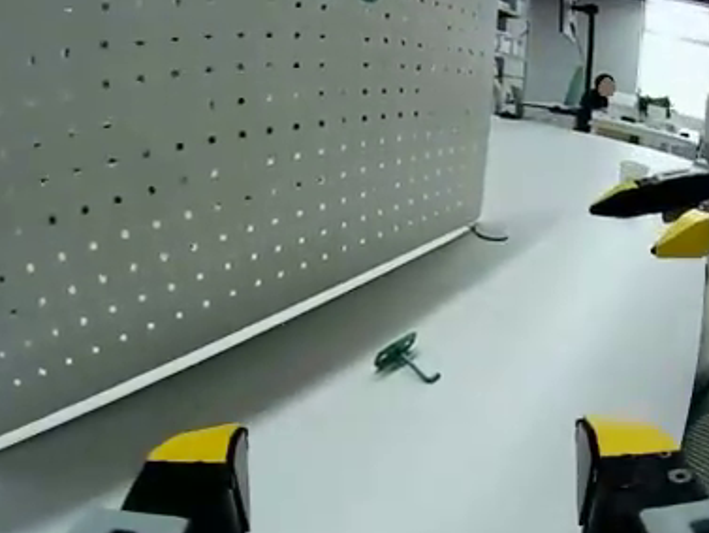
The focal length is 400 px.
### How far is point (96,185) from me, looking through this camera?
22.2 centimeters.

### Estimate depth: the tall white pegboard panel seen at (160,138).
24.2 centimeters.

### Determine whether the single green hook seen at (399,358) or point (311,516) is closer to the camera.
Point (311,516).

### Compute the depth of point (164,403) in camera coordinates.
28.0 centimeters.

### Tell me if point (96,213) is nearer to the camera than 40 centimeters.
Yes.

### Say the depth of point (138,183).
24.3 centimeters.

